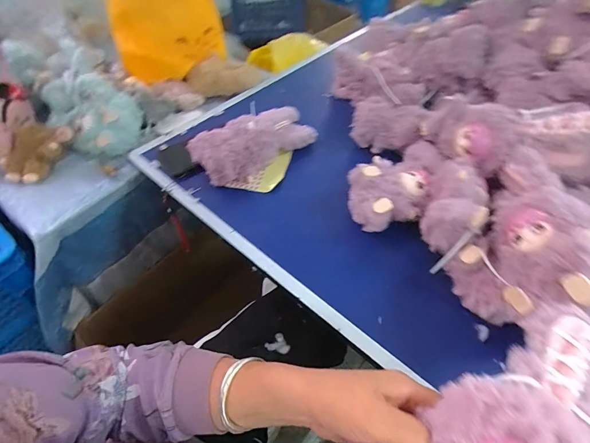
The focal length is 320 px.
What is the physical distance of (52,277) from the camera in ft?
1.862

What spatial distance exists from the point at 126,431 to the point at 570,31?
0.823m

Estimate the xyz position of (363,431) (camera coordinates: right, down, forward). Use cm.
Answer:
(5.1, 15.6, 23.9)

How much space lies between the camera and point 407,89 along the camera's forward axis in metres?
0.579

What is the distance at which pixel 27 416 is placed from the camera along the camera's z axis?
8.82 inches

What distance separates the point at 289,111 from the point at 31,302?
0.590 metres

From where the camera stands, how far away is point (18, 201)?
0.562 meters

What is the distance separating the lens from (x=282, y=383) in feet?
0.917

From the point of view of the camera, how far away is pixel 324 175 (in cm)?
60.2

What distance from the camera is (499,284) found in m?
0.376

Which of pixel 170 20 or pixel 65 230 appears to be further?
pixel 170 20

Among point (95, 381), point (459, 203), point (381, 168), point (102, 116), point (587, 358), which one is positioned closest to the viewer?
point (587, 358)

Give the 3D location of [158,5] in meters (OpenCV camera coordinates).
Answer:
(-0.244, -0.386, 0.577)

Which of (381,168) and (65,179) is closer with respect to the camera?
(381,168)

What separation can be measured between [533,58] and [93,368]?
77.5cm

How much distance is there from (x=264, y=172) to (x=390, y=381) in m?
0.408

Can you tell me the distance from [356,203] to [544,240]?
230 millimetres

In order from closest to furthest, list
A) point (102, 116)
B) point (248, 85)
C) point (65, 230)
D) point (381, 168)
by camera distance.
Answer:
point (381, 168)
point (65, 230)
point (102, 116)
point (248, 85)

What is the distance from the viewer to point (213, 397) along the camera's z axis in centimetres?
29.8

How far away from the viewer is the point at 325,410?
25.5 cm

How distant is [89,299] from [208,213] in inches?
14.66

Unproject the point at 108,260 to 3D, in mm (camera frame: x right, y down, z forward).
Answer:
(-368, 77, 636)

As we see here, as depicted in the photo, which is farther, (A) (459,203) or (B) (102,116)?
(B) (102,116)
